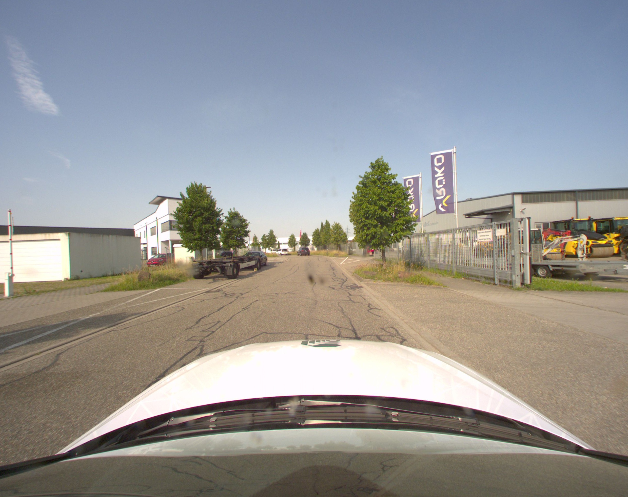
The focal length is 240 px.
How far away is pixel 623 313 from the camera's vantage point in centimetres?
442

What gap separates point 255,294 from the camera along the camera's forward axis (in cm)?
871

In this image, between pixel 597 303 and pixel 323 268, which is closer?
pixel 597 303

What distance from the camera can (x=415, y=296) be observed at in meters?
7.03

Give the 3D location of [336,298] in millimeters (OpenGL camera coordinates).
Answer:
(708, -1565, -7545)

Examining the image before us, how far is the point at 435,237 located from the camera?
41.9ft

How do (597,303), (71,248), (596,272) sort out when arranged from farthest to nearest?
(71,248) → (596,272) → (597,303)

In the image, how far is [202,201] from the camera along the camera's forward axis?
54.0ft

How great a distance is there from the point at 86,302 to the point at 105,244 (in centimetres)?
1245

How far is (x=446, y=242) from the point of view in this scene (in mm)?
11586

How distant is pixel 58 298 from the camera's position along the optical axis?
357 inches

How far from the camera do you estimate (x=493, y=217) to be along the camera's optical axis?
119 ft

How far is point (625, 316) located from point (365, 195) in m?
8.89

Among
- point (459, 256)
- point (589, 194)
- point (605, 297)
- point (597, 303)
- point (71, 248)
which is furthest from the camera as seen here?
point (589, 194)

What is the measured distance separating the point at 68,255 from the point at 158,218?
98.7 ft

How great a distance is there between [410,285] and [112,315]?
9.17 meters

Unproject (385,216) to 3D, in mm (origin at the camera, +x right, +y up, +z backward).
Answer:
(3249, 1423, -10835)

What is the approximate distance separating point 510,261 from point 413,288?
3128 millimetres

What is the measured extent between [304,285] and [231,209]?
16.5m

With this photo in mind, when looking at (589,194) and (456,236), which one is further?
(589,194)

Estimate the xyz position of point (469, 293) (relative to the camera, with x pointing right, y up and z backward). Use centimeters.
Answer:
(459, -130, -699)

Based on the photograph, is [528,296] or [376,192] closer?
[528,296]

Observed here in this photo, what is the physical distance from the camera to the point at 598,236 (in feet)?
56.1
